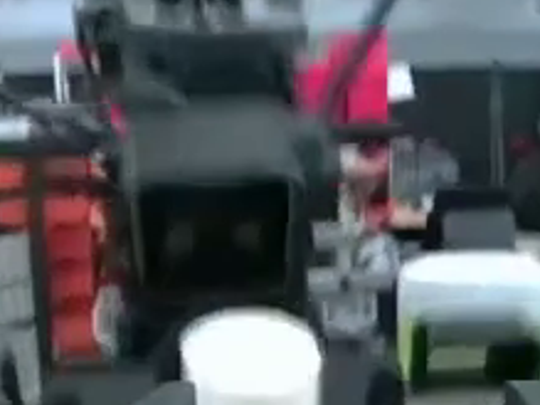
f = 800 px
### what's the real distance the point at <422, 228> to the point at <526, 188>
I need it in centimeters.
~77.1 centimeters.

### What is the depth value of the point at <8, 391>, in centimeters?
~21.7 centimeters.

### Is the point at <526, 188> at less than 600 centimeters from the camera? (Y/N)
Y.

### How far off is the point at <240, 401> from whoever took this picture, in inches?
~4.9 inches.

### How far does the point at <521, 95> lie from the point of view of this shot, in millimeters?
~4913 millimeters.

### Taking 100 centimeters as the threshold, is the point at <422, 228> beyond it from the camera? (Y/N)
Y.

